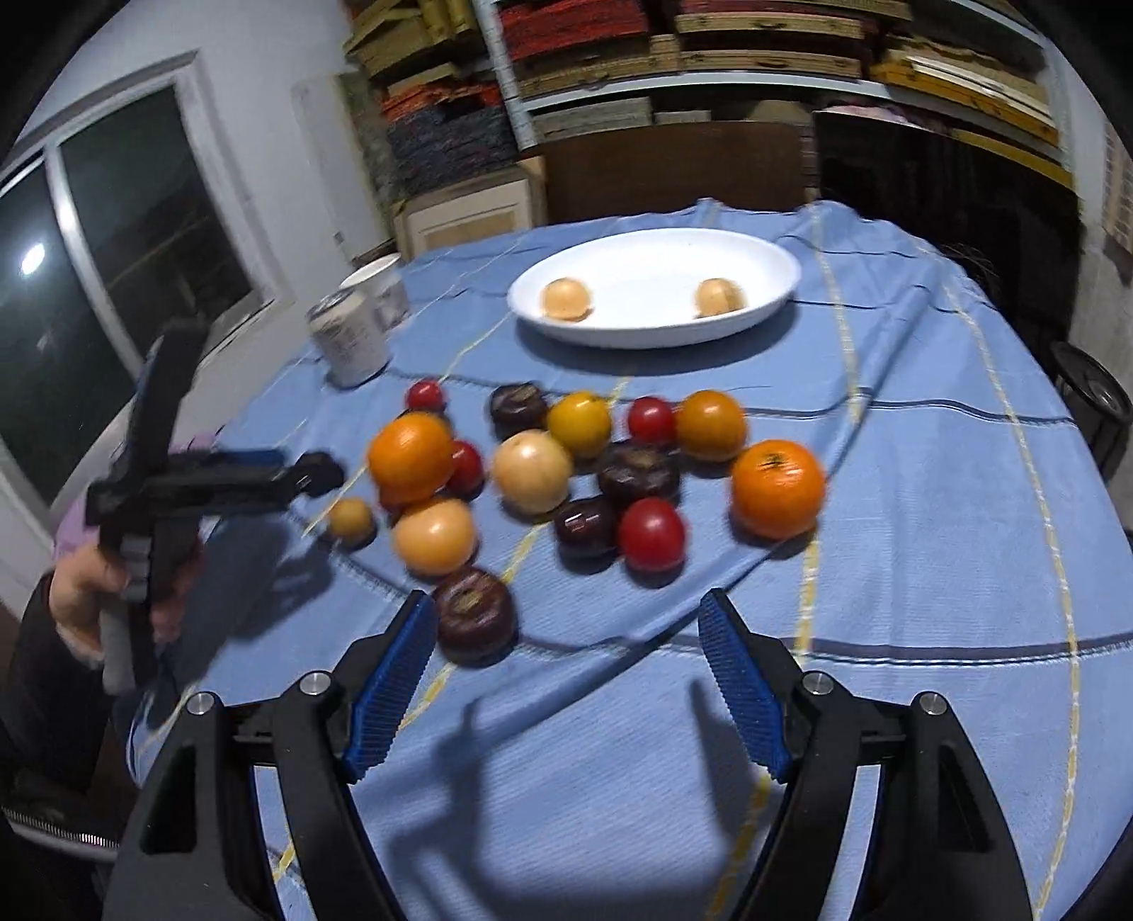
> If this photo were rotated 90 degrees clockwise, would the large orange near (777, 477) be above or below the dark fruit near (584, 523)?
Below
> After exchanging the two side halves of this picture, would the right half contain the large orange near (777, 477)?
No
